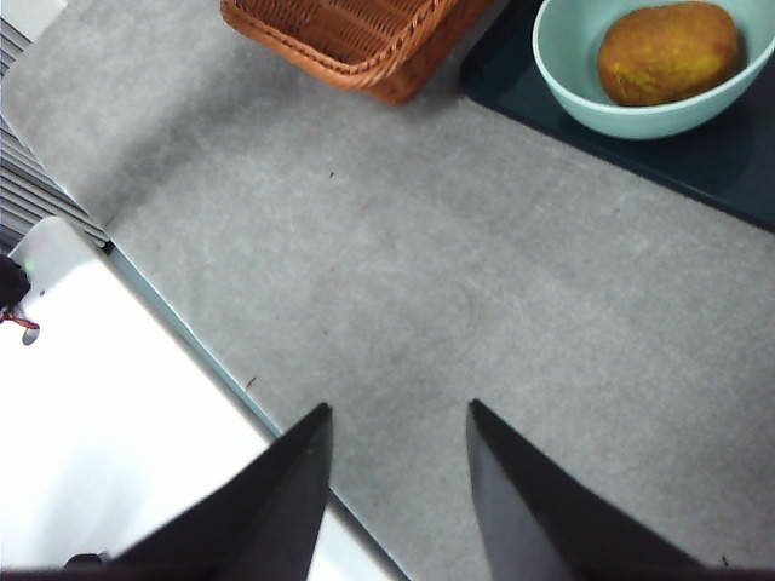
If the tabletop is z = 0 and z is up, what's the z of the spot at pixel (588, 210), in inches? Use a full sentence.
Relative to the tabletop, the height of the spot at pixel (588, 210) is 0.0 in.
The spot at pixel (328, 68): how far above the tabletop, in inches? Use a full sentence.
Measured up from the tabletop, the spot at pixel (328, 68) is at 2.4 in.
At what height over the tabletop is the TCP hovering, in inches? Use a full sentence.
The tool tip's height over the tabletop is 7.1 in.
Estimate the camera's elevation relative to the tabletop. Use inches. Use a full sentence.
The lens's height over the tabletop is 11.7 in.
